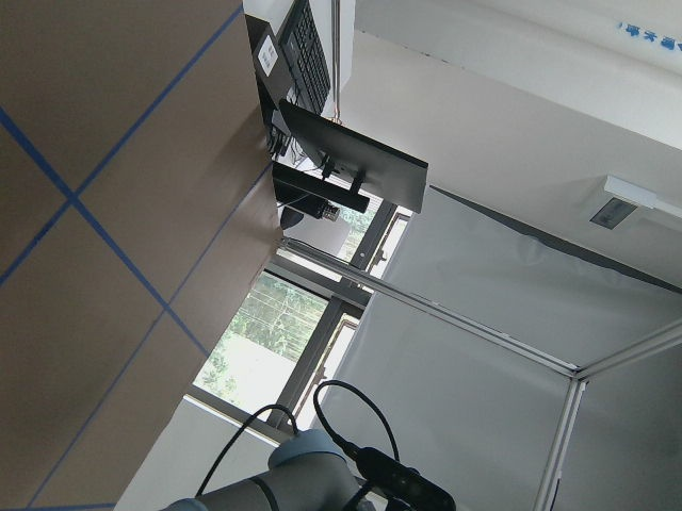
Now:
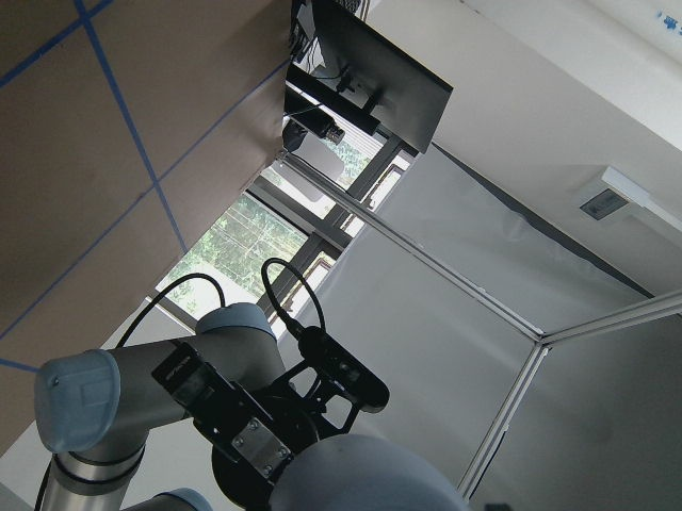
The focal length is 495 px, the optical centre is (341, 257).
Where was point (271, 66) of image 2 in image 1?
[256, 172]
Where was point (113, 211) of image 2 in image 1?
[130, 344]
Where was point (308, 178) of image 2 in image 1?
[313, 259]
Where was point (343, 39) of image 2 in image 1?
[317, 135]
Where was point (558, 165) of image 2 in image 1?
[558, 184]
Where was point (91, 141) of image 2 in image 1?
[97, 293]
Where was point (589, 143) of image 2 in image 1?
[583, 158]
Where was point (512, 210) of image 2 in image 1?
[523, 234]
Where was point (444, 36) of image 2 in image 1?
[419, 88]
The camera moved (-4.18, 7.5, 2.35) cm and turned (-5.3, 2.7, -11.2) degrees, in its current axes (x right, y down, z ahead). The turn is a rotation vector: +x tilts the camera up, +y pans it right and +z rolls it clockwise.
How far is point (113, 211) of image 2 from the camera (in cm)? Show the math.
Same point in image 1: (130, 344)
Lens distortion: small
With the camera's turn undone = (130, 344) rotated by (5.3, -2.7, 11.2) degrees = (95, 254)
Disparity in y = 254 − 211 = 43 px
Pixels from centre = 254 − 257 = -3 px
Depth = (focal length × move down − pixels from centre × move ahead) / disparity = (495 × 7.5 − (-3) × 2.35) / 43 = (3712.5 − (-7.05)) / 43 = 3719.55 / 43 = 86.5 cm
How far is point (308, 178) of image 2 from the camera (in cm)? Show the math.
Same point in image 1: (313, 259)
Lens distortion: small
With the camera's turn undone = (313, 259) rotated by (5.3, -2.7, 11.2) degrees = (294, 205)
Disparity in y = 205 − 178 = 27 px
Pixels from centre = 205 − 257 = -52 px
Depth = (focal length × move down − pixels from centre × move ahead) / disparity = (495 × 7.5 − (-52) × 2.35) / 27 = (3712.5 − (-122.2)) / 27 = 3834.7 / 27 = 142.0 cm
